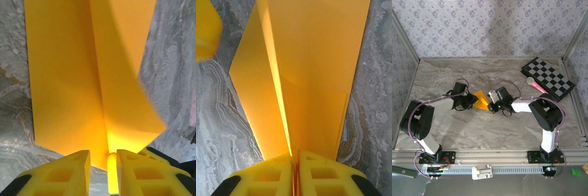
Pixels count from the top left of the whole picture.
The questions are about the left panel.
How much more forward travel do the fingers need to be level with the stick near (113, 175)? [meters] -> Around 0.041 meters
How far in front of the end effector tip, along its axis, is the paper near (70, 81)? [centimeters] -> Around 2.9 centimeters
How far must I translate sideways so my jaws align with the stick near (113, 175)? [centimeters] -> Right by 1.1 centimeters
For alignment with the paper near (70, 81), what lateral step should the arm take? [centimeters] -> Left by 2.1 centimeters
